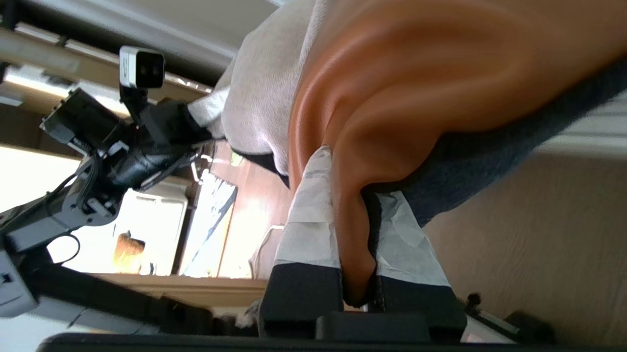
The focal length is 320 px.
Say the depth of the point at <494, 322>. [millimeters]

roughly 610 millimeters

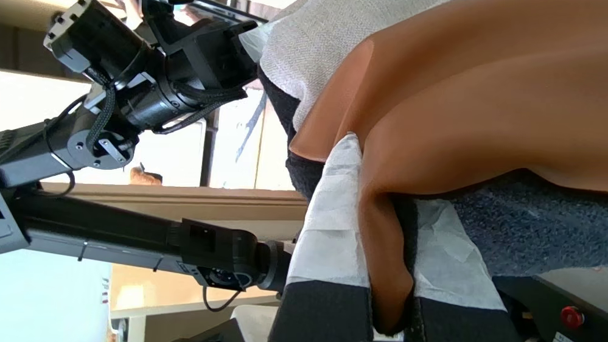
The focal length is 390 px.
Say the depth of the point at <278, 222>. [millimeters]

roughly 1699 millimeters

